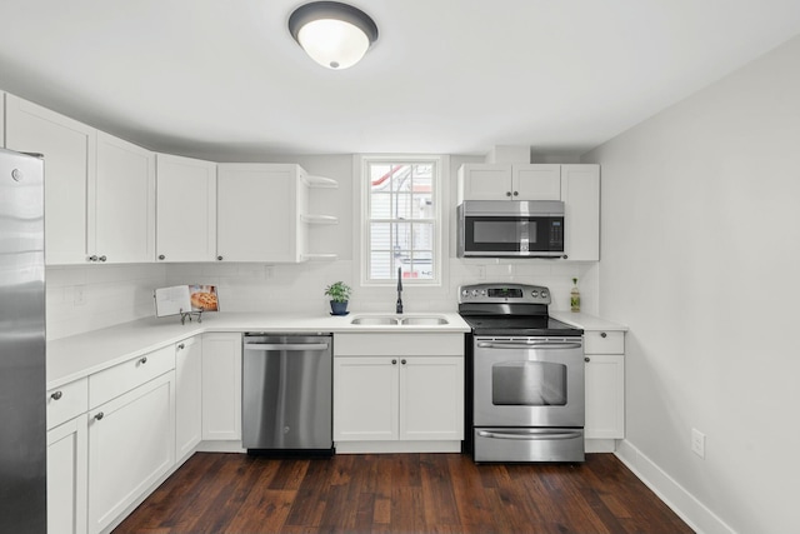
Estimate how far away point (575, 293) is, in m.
3.395
